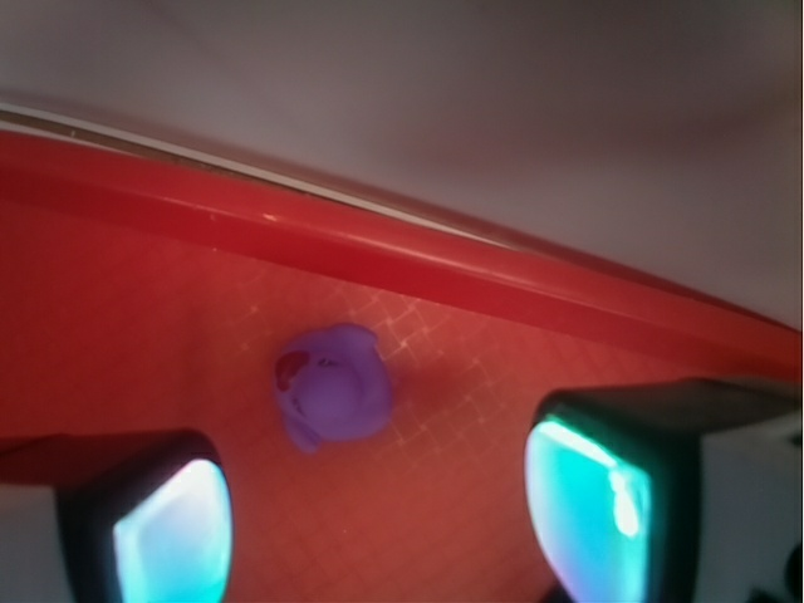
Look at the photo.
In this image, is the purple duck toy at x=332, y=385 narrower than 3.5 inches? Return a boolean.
true
